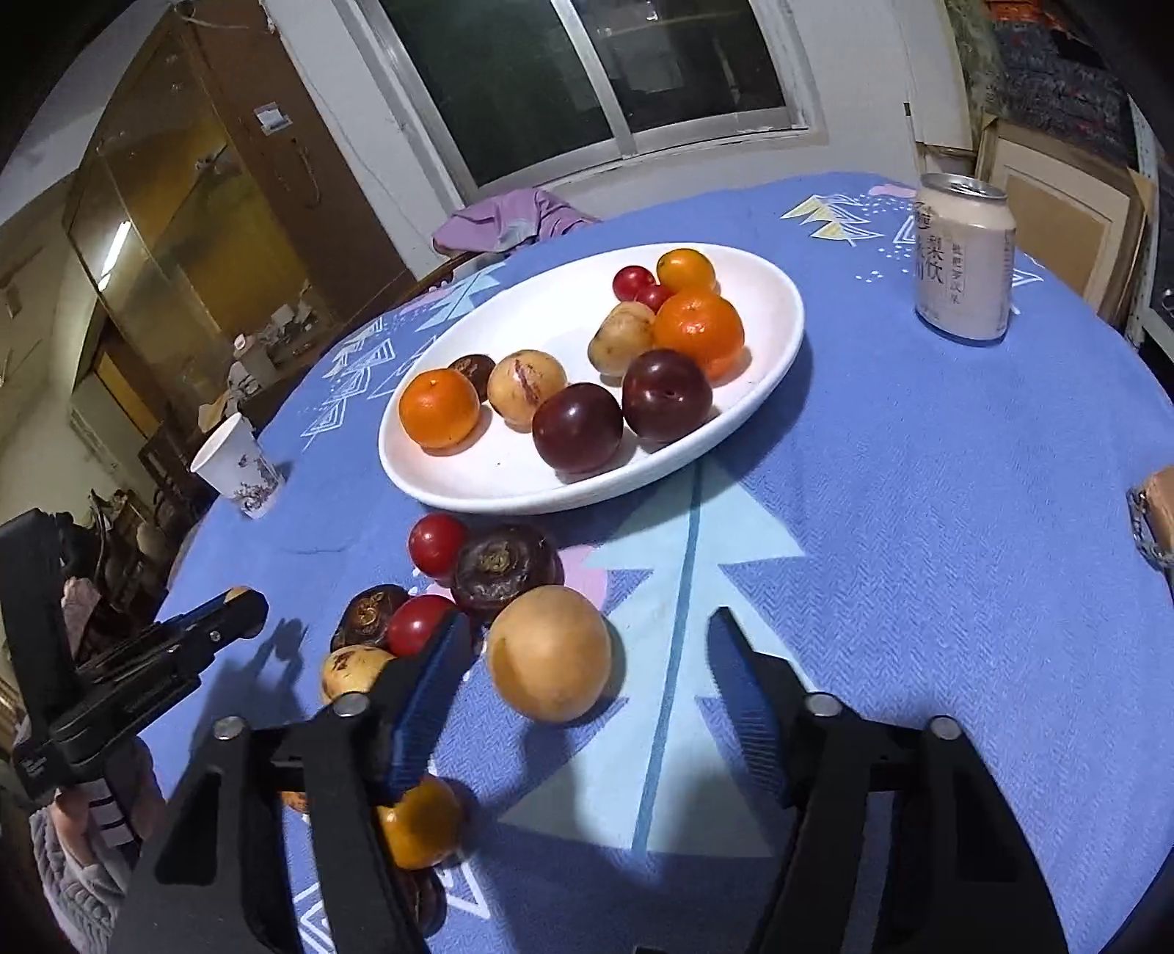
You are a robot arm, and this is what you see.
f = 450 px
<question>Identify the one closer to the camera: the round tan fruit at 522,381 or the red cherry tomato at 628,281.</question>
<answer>round tan fruit</answer>
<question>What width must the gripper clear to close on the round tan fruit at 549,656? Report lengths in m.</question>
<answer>0.038</answer>
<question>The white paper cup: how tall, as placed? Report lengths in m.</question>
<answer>0.080</answer>
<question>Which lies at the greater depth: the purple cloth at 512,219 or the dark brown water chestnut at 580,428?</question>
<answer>purple cloth</answer>
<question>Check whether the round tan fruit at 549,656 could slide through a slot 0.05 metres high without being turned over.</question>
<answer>Yep.</answer>
